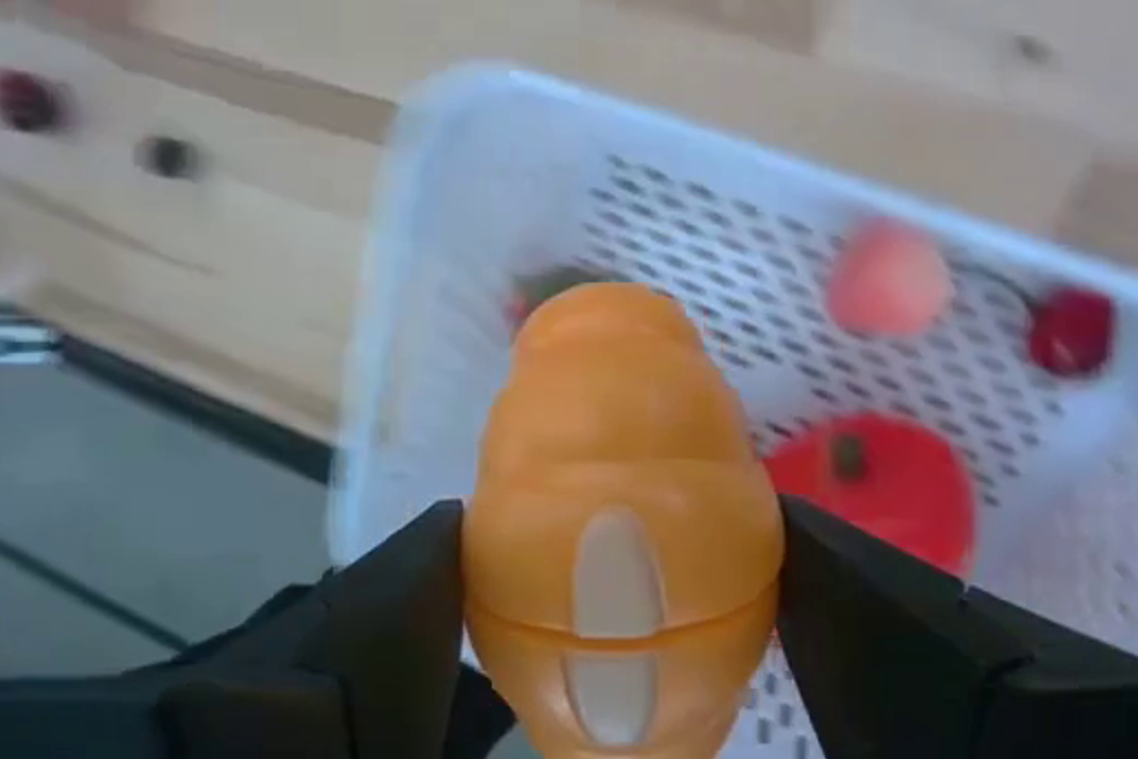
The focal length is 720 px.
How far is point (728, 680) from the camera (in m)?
0.090
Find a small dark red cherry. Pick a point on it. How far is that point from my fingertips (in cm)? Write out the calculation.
Where the fingertips would meet: pixel (615, 522), depth ≈ 10.9 cm
Small dark red cherry: pixel (1070, 332), depth ≈ 18.5 cm
Forward = object depth - fingertip depth = 18.5 - 10.9 = 7.6 cm
Right of the fingertips ≈ 12.6 cm
Down from the fingertips ≈ -3.6 cm
Straight-line distance = √(forward² + right² + down²) = √(7.6² + 12.6² + (-3.6)²) = 15.1 cm
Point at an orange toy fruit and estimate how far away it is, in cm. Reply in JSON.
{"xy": [616, 541], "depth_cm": 8.2}
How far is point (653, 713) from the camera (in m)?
0.088
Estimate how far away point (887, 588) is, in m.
0.074
